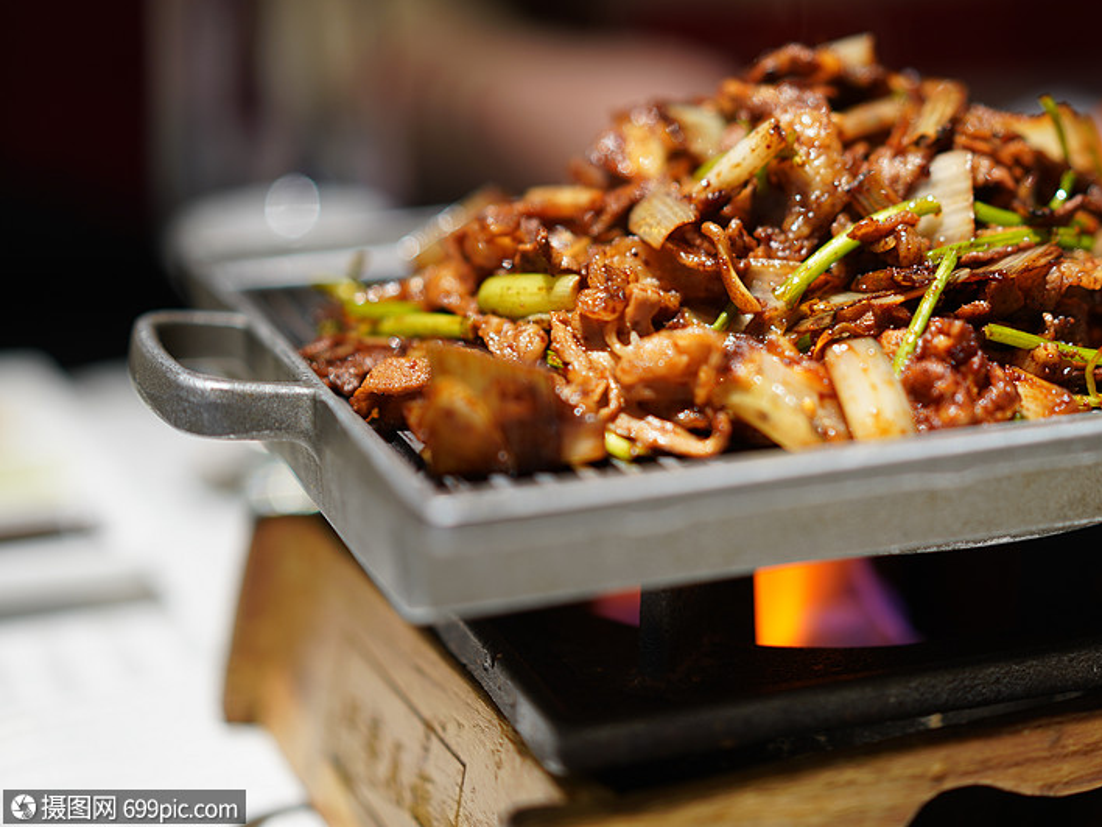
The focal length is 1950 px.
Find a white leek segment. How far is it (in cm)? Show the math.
Location: (782, 399)
Edge pixels: (727, 373), (849, 435)
Span in pixels = sqrt((849 - 727)^2 + (435 - 373)^2) = 137 px
Real span: about 2.5 cm
Depth = focal length * real span / span in pixels = 1950 * 2.5 / 137 = 35.6 cm
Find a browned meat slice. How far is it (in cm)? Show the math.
Location: (497, 418)
Edge pixels: (410, 404), (603, 446)
Span in pixels = sqrt((603 - 410)^2 + (446 - 404)^2) = 198 px
Real span: about 3.5 cm
Depth = focal length * real span / span in pixels = 1950 * 3.5 / 198 = 34.5 cm
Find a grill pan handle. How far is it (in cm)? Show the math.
Location: (217, 390)
Edge pixels: (131, 337), (313, 424)
Span in pixels = sqrt((313 - 131)^2 + (424 - 337)^2) = 202 px
Real span: about 3.8 cm
Depth = focal length * real span / span in pixels = 1950 * 3.8 / 202 = 36.7 cm
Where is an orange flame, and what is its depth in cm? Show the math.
Location: (827, 606)
Edge pixels: (754, 598), (905, 617)
Span in pixels = sqrt((905 - 754)^2 + (617 - 598)^2) = 152 px
Real span: about 3.3 cm
Depth = focal length * real span / span in pixels = 1950 * 3.3 / 152 = 42.3 cm
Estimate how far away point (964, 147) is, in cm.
41.8
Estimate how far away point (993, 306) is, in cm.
38.9
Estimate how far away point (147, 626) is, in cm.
54.6
